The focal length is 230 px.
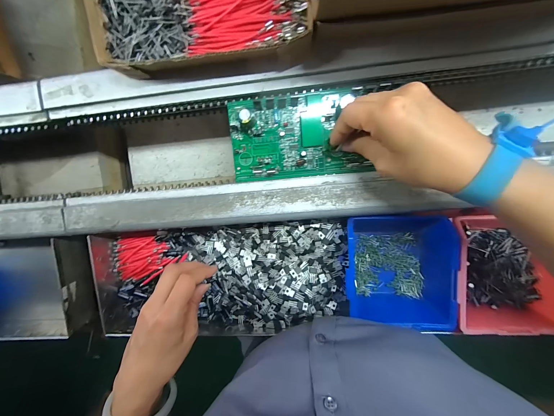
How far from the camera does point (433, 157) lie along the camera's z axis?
6.88 inches

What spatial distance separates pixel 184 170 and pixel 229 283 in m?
0.205

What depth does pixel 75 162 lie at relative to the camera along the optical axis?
41.4 centimetres

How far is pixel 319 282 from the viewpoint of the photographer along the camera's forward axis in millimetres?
329

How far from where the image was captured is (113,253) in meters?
0.355

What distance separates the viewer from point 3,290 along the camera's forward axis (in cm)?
43.0

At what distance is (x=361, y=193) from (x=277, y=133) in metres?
0.121

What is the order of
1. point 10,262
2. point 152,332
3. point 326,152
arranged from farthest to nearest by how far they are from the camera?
point 10,262 → point 326,152 → point 152,332

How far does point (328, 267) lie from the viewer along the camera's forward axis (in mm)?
325

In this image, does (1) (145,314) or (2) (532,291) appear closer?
(1) (145,314)

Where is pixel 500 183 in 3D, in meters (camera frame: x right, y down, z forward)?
(0.159, -0.017, 0.167)

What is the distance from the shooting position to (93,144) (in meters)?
0.409

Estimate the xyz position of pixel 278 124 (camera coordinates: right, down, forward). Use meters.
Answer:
(0.002, -0.099, 0.279)

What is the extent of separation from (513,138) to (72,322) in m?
0.552

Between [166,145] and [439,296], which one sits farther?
[166,145]

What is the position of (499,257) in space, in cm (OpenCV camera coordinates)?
(28.3, 6.3, 29.8)

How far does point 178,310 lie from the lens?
23.8 cm

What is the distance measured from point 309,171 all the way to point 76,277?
38.6cm

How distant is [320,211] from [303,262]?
0.291 ft

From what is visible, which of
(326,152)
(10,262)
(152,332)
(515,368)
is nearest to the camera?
(152,332)

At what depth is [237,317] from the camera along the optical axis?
339 mm

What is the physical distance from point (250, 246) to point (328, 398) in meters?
0.187
